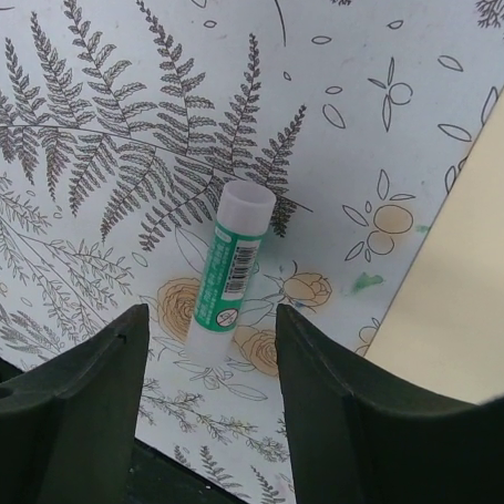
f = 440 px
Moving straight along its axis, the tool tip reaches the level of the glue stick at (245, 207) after 3 cm.
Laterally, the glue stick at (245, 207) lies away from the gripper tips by 1 cm right.
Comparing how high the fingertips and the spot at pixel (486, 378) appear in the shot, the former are higher.
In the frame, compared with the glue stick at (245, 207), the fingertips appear lower.
